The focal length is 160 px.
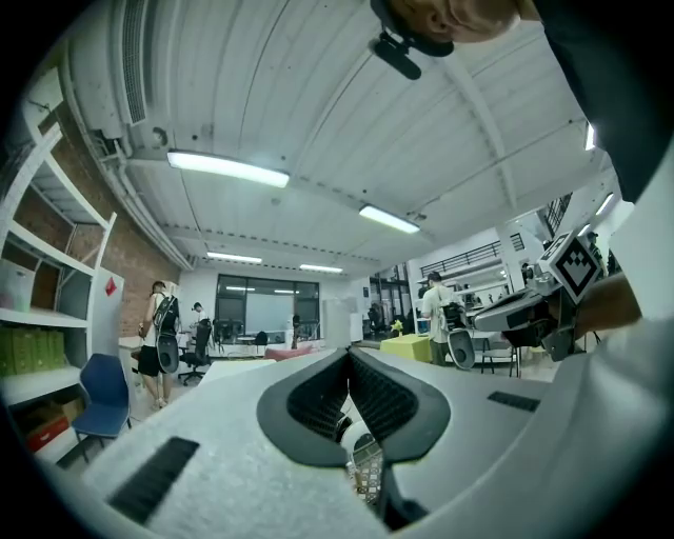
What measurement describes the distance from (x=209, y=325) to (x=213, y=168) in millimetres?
2665

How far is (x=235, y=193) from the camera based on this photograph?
1.871 m

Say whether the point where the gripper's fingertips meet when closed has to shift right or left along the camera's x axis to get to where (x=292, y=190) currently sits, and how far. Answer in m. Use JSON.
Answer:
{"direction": "left", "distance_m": 0.623}

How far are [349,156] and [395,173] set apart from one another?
0.648 meters

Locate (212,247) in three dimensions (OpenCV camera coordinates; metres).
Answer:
(-3.180, -0.542, 3.219)

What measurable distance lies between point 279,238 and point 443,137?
326.1 centimetres

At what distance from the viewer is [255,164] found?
46.12 inches

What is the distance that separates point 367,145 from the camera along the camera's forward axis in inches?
56.38

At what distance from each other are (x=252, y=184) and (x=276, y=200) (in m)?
0.425

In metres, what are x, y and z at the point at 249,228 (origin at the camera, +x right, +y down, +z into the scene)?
(-1.828, -0.804, 2.788)

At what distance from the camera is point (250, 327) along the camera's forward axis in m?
4.223

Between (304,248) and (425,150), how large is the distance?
312.1 cm

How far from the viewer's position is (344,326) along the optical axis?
211.34 inches

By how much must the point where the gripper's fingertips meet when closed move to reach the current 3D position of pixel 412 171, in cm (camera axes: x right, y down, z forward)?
(87.7, -132.4, 164.0)

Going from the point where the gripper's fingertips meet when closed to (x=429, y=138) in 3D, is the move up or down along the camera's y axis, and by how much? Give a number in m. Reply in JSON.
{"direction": "up", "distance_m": 1.462}

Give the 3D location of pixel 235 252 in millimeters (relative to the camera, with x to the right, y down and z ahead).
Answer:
(-2734, -459, 3586)

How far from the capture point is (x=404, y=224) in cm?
234.0

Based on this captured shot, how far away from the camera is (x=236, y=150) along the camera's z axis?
4.152ft

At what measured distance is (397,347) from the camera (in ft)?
6.998

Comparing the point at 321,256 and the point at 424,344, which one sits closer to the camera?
the point at 424,344

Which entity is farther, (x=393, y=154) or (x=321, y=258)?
(x=321, y=258)

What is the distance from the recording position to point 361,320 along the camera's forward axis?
18.654 ft

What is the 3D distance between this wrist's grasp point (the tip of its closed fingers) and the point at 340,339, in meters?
5.584

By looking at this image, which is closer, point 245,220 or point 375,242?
point 245,220

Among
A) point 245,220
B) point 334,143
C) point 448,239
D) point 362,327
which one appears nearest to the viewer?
point 334,143

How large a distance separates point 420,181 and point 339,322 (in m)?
4.724

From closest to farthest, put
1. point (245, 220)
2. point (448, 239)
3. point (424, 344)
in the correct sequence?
point (424, 344), point (245, 220), point (448, 239)
